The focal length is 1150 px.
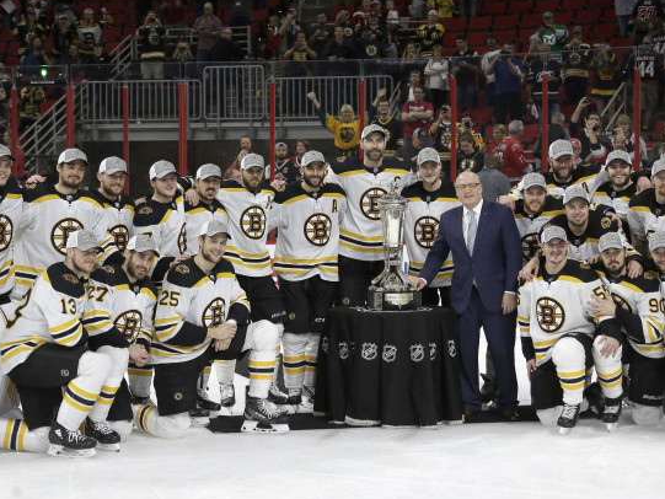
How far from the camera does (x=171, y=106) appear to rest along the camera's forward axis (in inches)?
449

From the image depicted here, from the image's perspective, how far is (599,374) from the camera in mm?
6392

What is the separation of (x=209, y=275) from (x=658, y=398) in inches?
103

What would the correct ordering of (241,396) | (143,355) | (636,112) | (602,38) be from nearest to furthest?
(143,355) < (241,396) < (636,112) < (602,38)

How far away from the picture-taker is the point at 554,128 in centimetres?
1032

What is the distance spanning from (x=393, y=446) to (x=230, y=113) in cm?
597

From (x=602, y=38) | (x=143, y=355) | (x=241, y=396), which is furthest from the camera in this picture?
(x=602, y=38)

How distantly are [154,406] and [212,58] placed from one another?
8.58m

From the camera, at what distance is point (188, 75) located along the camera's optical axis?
11490mm

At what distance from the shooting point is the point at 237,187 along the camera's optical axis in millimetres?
7173

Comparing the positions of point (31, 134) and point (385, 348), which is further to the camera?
point (31, 134)

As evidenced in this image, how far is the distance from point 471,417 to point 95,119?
246 inches

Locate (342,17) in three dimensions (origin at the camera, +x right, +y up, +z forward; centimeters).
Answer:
(12, 292, 1444)

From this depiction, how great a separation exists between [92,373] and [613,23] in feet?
36.7

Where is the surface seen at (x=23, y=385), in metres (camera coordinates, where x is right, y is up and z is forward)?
(-1.56, -0.69, 5.79)

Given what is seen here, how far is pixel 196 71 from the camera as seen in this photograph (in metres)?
11.5

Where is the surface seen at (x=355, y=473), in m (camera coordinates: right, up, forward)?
(0.11, -1.07, 5.46)

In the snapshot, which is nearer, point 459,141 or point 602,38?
point 459,141

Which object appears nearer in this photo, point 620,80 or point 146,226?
point 146,226

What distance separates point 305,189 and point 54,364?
81.4 inches

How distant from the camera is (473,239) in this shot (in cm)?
679

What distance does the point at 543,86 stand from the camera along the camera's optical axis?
10.4 meters

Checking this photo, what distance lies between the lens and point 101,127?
38.2ft
